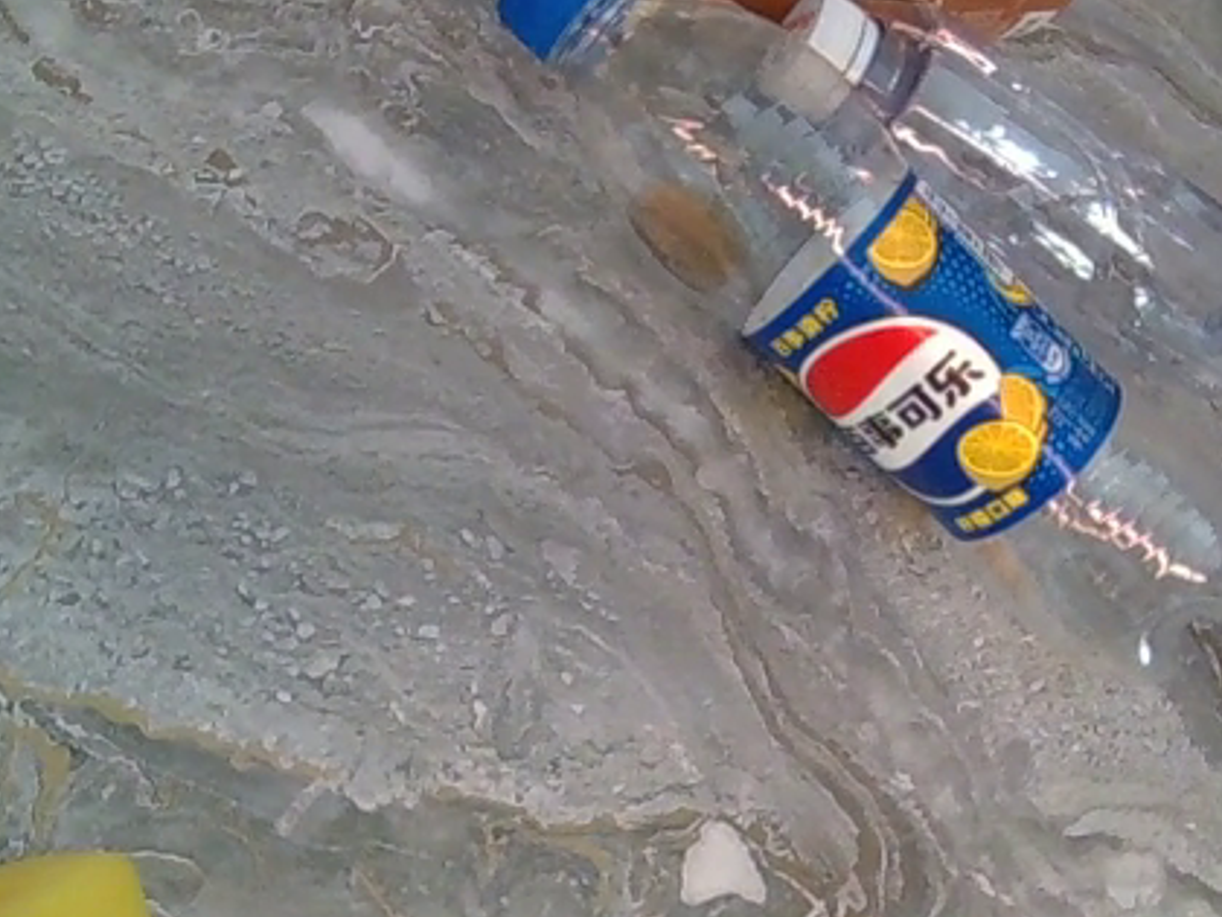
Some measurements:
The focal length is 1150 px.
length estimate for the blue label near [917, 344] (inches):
3.0
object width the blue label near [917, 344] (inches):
2.1
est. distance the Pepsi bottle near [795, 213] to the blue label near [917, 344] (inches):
1.7
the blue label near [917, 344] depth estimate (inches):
10.1
